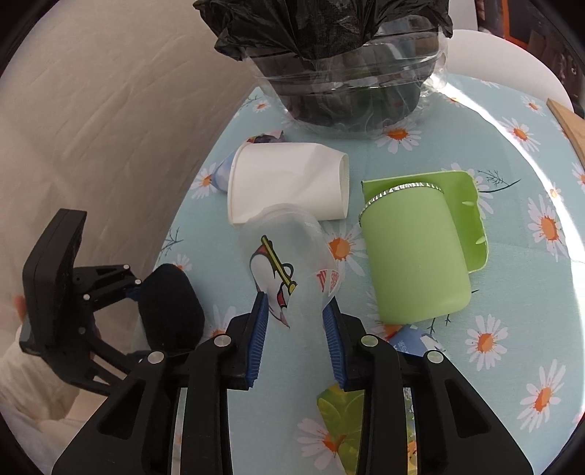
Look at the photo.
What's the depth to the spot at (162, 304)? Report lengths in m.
0.162
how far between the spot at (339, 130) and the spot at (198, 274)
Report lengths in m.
0.211
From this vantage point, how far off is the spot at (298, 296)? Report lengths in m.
0.115
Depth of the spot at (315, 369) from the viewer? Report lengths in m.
0.146
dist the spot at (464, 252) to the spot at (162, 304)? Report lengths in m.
0.232
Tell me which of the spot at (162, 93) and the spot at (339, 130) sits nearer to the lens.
spot at (339, 130)
